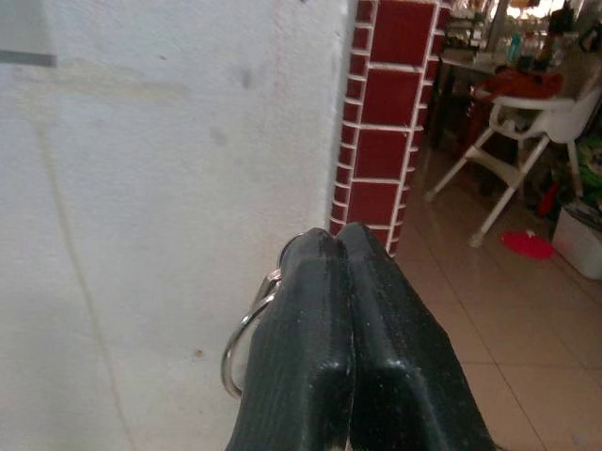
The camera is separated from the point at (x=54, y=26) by 35.0 cm.
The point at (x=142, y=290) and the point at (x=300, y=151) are 28.0 cm apart.
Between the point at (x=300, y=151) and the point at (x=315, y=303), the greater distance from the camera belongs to the point at (x=300, y=151).
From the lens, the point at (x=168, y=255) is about 46.8 cm away.
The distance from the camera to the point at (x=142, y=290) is 49.4 cm.
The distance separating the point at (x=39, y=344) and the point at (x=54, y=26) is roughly 43.2 cm.
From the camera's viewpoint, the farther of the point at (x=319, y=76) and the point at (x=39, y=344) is the point at (x=39, y=344).
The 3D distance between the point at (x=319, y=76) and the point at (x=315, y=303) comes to 34.4 cm.
